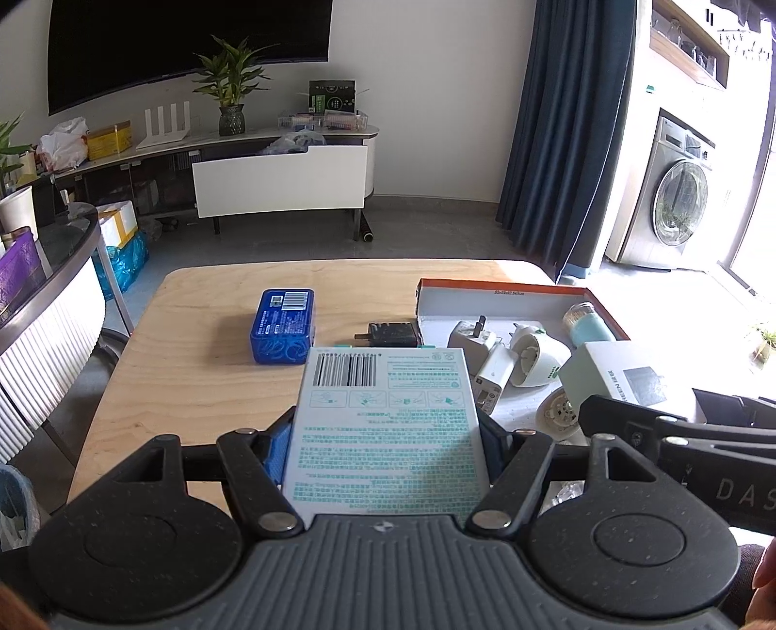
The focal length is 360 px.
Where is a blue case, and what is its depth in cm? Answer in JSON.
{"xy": [284, 329], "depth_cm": 31.8}
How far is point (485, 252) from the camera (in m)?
1.40
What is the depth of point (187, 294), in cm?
40.4
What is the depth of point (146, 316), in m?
0.36
